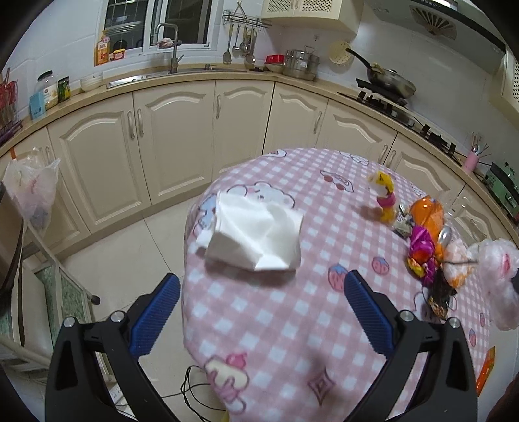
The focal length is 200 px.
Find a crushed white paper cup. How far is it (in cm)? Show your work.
Pixel: (256, 237)
Endpoints: (243, 269), (261, 200)
Size in pixels = √((261 - 243)² + (269 - 200)²) = 71 px
Real size ≈ 6.6 cm
Distance from the camera = focal length · real size / size in pixels = 200 · 6.6 / 71 = 18.6 cm
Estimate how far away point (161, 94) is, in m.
0.689
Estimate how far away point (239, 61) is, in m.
1.286
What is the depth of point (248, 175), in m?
0.294
